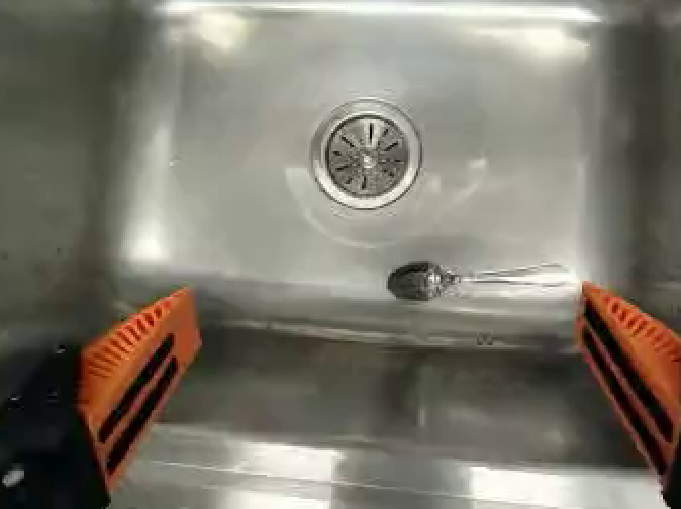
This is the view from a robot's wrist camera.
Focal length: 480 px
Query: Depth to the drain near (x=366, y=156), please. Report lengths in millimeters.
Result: The camera is 474 millimeters from the drain near (x=366, y=156).
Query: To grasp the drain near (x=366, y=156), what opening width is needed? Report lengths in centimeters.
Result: It measures about 10.6 centimeters.
